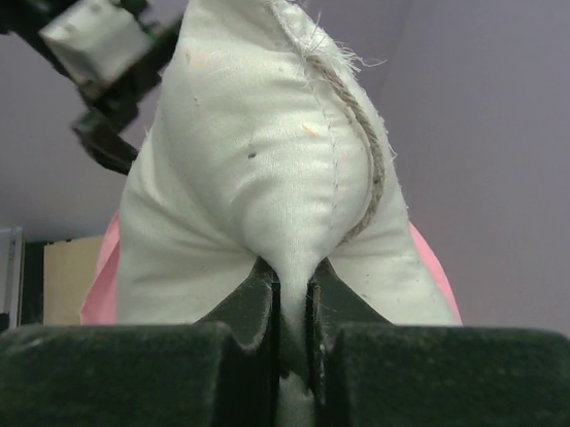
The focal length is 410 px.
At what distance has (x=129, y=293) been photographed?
0.561ft

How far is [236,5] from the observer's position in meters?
0.135

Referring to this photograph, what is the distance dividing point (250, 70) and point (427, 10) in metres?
0.734

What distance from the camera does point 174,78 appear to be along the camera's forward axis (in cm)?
13.8

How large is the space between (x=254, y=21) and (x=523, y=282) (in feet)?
2.164

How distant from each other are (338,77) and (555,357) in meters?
0.111

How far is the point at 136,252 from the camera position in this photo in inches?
6.50

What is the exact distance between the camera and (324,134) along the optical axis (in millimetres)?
123

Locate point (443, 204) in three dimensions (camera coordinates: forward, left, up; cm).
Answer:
(76.8, -30.5, 1.8)

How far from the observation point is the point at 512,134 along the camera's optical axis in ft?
1.995

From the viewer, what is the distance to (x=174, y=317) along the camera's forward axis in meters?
0.152

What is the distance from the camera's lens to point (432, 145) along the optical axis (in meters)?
0.769

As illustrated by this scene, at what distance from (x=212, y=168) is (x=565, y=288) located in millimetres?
630

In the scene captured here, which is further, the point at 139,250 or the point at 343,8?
the point at 343,8

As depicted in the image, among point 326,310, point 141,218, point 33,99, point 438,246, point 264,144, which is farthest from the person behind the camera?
point 438,246

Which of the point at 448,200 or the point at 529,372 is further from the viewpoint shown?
the point at 448,200

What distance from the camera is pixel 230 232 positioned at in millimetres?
130

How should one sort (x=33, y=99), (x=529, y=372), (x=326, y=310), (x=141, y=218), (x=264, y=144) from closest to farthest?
(x=529, y=372)
(x=326, y=310)
(x=264, y=144)
(x=141, y=218)
(x=33, y=99)

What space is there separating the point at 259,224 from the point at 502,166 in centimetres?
63.4

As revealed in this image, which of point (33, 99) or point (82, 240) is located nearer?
point (33, 99)

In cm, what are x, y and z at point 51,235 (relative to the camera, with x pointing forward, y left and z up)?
(82.4, 47.2, -4.4)

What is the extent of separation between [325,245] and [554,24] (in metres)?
0.605

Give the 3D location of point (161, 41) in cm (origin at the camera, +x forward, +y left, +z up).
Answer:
(29.8, 9.2, 12.7)
